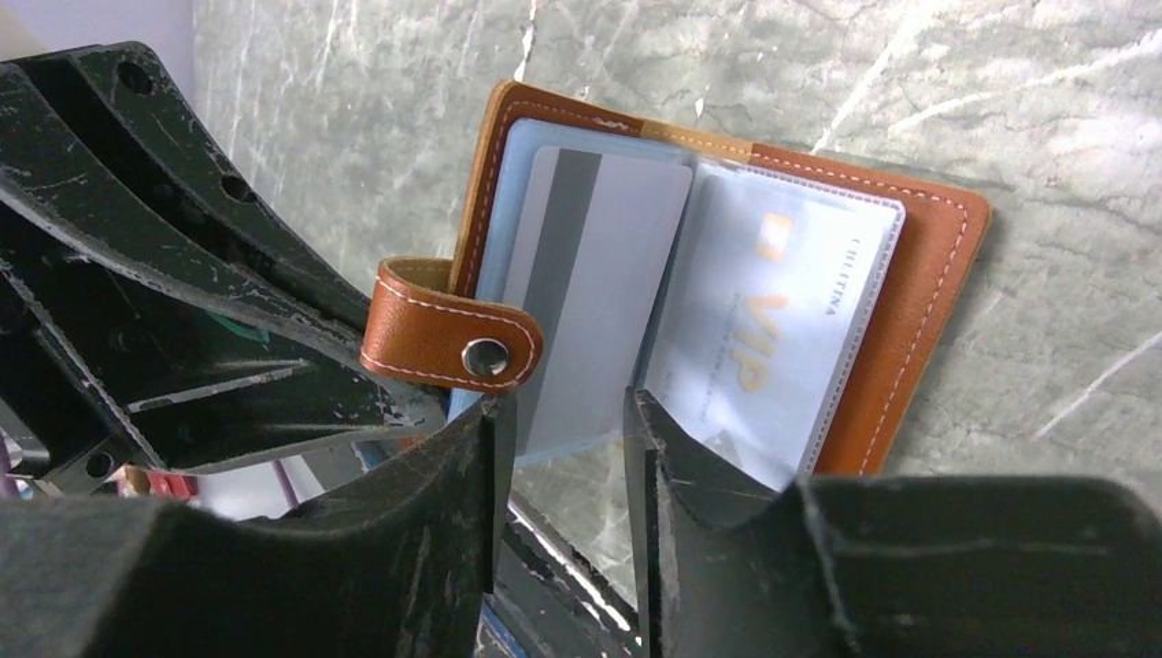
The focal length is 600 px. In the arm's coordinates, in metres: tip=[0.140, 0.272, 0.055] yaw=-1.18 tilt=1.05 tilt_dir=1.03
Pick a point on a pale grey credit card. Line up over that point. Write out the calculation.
Pale grey credit card: at (604, 274)
Where the gripper would land: (668, 379)
Error right in the picture: about 0.001 m
Error up in the picture: about 0.031 m
Picture right, in the arm's axes = (cos(yaw), sin(yaw)) = (cos(-1.18), sin(-1.18)) = (0.381, -0.925)
Picture up, in the arm's axes = (-sin(yaw), cos(yaw)) = (0.925, 0.381)
Move = error right * picture right + error up * picture up = 0.001 * (0.381, -0.925) + 0.031 * (0.925, 0.381) = (0.029, 0.011) m
Target = tip + move = (0.140, 0.272) + (0.029, 0.011) = (0.169, 0.283) m
Length of the move = sqrt(0.029^2 + 0.011^2) = 0.031 m
Lined up before the move (within 0.02 m)? 0.031 >= 0.02, so no
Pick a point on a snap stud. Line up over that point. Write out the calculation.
Snap stud: at (484, 357)
Where the gripper would land: (668, 379)
Error right in the picture: about 0.005 m (as if seen from straight overhead; perspective puts the point's pixel left of the landing spot)
Error up in the picture: about 0.014 m
Picture right, in the arm's axes = (cos(yaw), sin(yaw)) = (cos(-1.18), sin(-1.18)) = (0.381, -0.925)
Picture up, in the arm's axes = (-sin(yaw), cos(yaw)) = (0.925, 0.381)
Move = error right * picture right + error up * picture up = 0.005 * (0.381, -0.925) + 0.014 * (0.925, 0.381) = (0.015, 0.001) m
Target = tip + move = (0.140, 0.272) + (0.015, 0.001) = (0.155, 0.273) m
Length of the move = sqrt(0.015^2 + 0.001^2) = 0.015 m
Lined up before the move (within 0.02 m)? 0.015 < 0.02, so yes
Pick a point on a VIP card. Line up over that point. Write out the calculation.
VIP card: at (768, 315)
Where the gripper would land: (668, 379)
Error right in the picture: about 0.033 m
Error up in the picture: about 0.021 m
Picture right, in the arm's axes = (cos(yaw), sin(yaw)) = (cos(-1.18), sin(-1.18)) = (0.381, -0.925)
Picture up, in the arm's axes = (-sin(yaw), cos(yaw)) = (0.925, 0.381)
Move = error right * picture right + error up * picture up = 0.033 * (0.381, -0.925) + 0.021 * (0.925, 0.381) = (0.032, -0.023) m
Target = tip + move = (0.140, 0.272) + (0.032, -0.023) = (0.172, 0.249) m
Length of the move = sqrt(0.032^2 + (-0.023)^2) = 0.039 m
Lined up before the move (within 0.02 m)? 0.039 >= 0.02, so no
